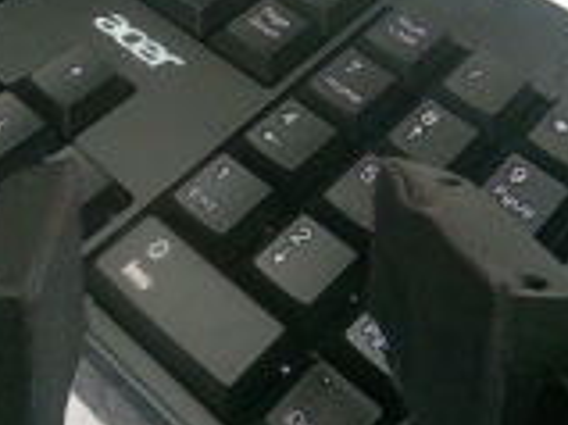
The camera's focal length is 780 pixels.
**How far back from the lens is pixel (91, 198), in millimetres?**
137 millimetres

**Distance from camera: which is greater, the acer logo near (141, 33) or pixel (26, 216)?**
the acer logo near (141, 33)

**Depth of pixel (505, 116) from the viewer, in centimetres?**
15.9 centimetres

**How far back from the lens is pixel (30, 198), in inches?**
3.5 inches

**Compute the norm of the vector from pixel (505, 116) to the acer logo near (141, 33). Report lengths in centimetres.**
7.5 centimetres

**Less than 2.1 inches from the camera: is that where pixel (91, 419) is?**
no

